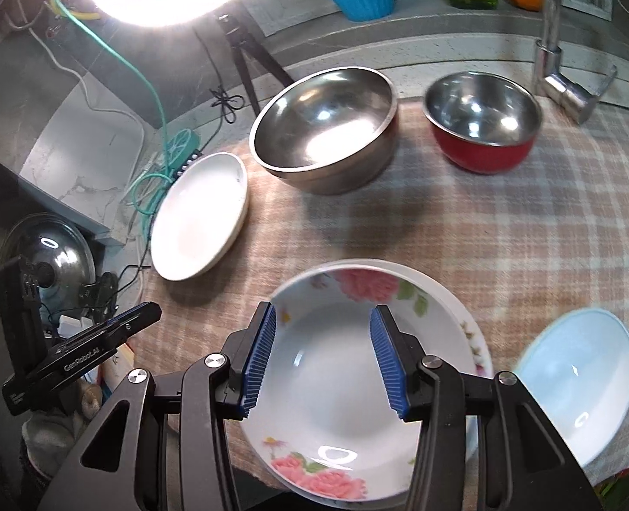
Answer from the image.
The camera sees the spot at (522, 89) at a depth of 0.15 m.
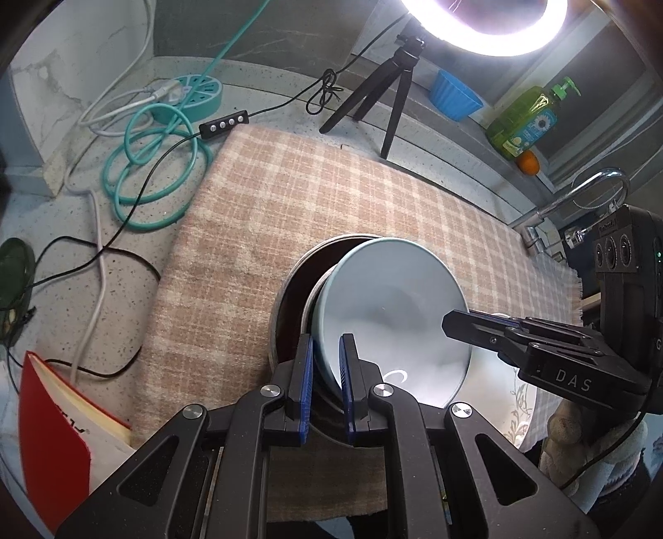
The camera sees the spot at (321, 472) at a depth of 0.17 m.
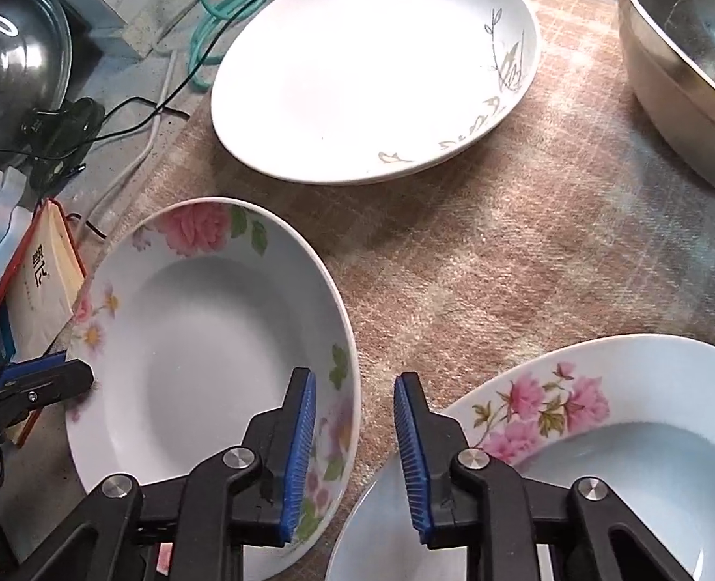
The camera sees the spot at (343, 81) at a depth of 0.21 m.
